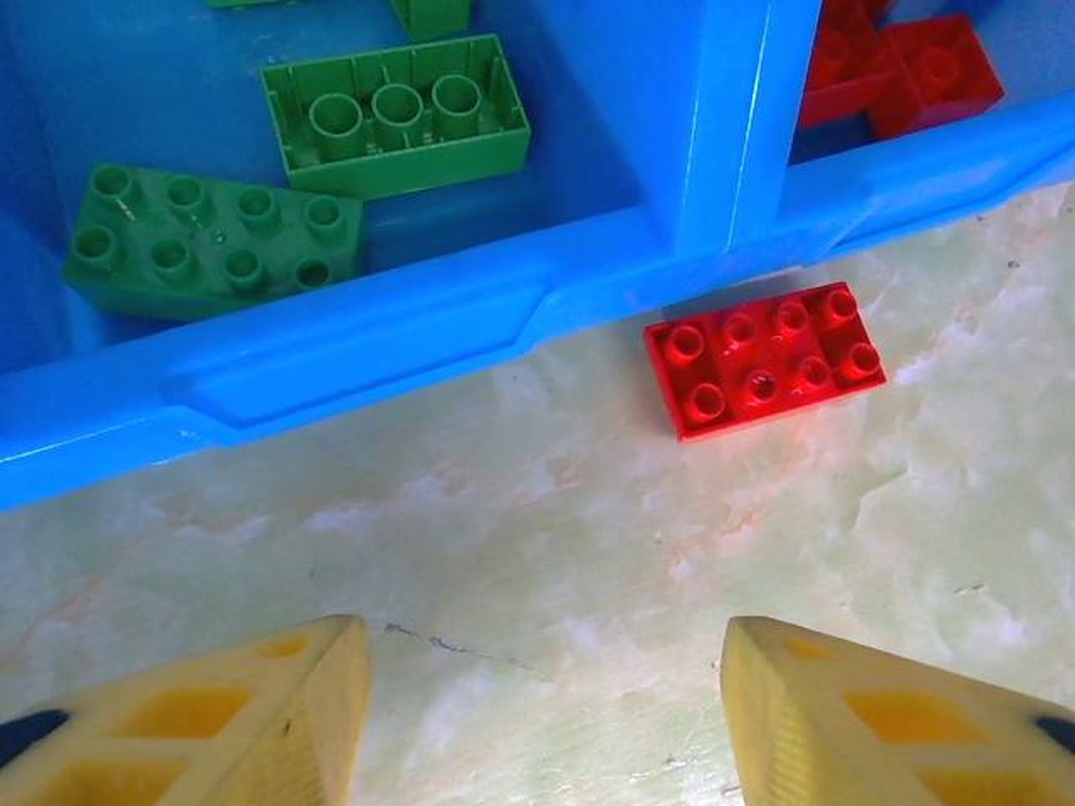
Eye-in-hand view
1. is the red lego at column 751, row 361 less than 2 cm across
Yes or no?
no
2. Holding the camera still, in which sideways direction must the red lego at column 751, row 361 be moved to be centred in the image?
left
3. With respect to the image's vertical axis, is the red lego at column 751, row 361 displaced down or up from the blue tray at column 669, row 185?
down
